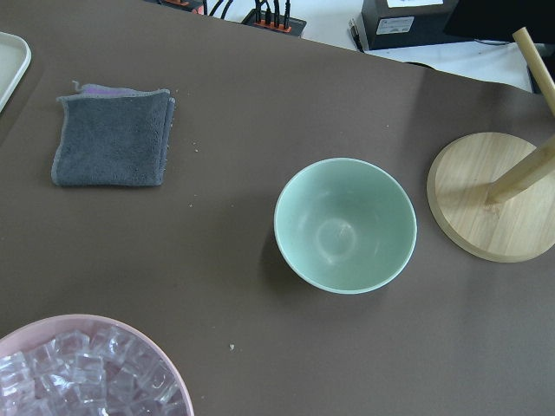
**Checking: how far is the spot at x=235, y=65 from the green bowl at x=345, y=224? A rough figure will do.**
Roughly 25 cm.

